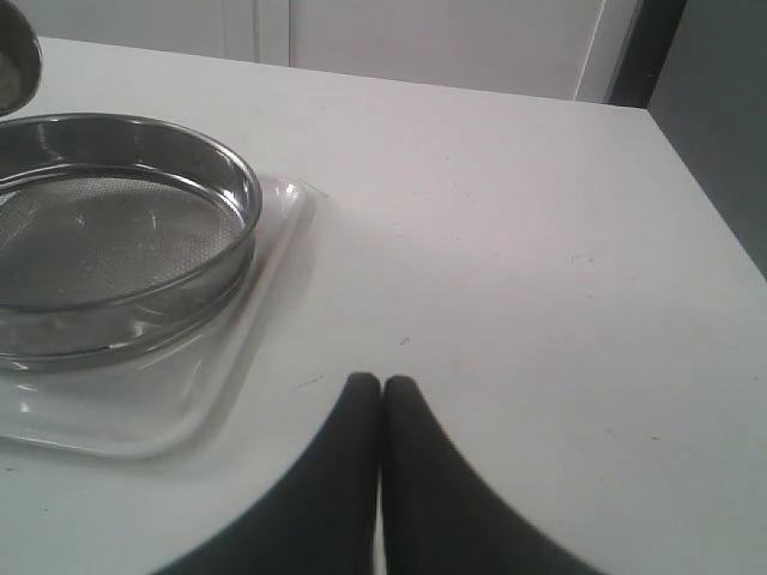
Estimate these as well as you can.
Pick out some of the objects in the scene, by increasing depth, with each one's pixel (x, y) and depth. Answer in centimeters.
- clear plastic tray: [145, 406], 29.6 cm
- round metal sieve: [120, 235], 40.3 cm

